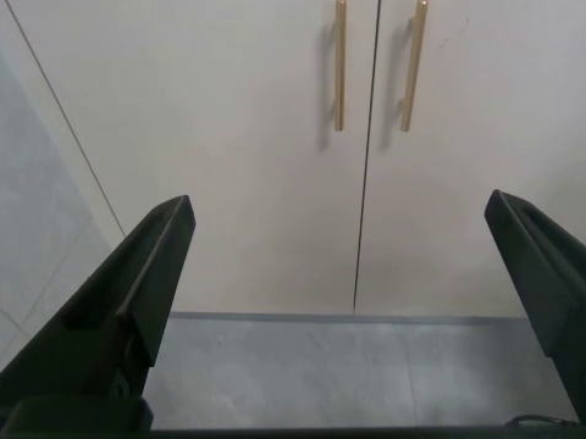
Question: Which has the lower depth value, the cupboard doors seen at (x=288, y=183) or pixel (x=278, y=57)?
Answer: Pixel (x=278, y=57) is nearer.

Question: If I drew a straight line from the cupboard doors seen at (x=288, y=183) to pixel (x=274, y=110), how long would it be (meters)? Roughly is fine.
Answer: ~0.10 m

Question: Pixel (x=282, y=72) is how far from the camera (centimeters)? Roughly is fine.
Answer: Looks like 42 cm.

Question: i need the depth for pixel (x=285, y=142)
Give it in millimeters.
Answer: It's roughly 477 mm from the lens.

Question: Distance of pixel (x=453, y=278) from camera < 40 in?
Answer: Yes

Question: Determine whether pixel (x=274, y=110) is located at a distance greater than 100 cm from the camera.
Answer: No

